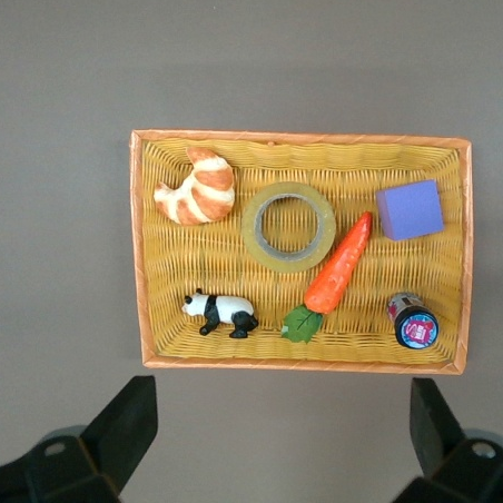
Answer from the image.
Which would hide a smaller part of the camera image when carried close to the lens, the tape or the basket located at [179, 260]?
the tape

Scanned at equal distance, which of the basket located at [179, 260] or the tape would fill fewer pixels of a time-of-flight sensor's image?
the tape

